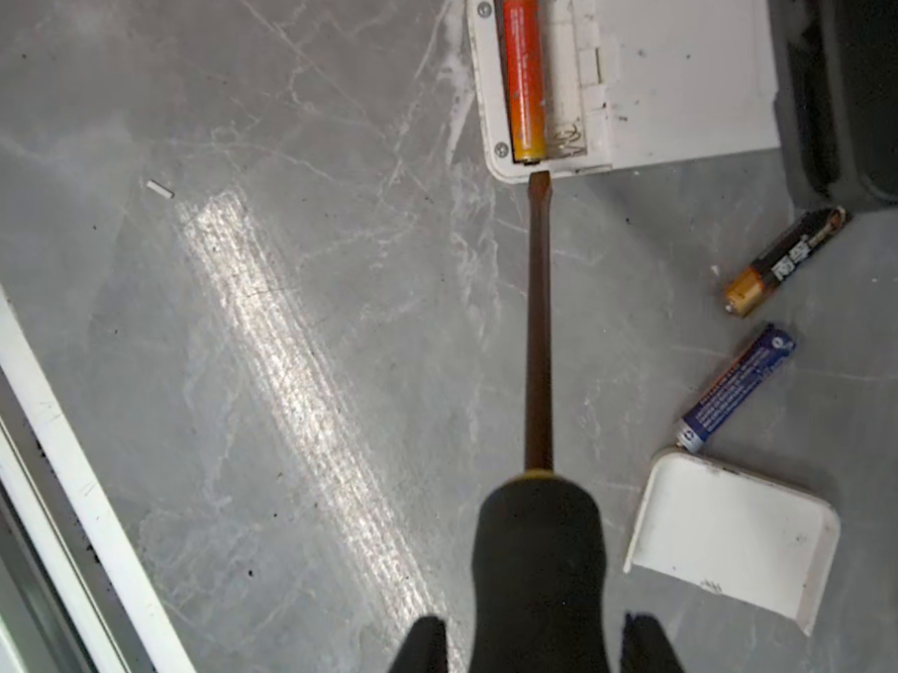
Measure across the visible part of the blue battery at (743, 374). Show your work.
Real size ≈ 4.4 cm
Opposite edges: (678, 446), (785, 330)
Apparent size = sqrt((785 - 678)^2 + (446 - 330)^2) = 158 px
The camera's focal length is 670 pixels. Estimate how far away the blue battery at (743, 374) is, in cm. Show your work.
Distance = focal length * real size / apparent size = 670 * 4.4 / 158 = 18.7 cm
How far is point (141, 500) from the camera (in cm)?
21.4
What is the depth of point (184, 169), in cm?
21.2
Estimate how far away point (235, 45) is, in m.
0.211
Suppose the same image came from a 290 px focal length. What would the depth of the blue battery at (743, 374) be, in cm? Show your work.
Distance = focal length * real size / apparent size = 290 * 4.4 / 158 = 8.1 cm
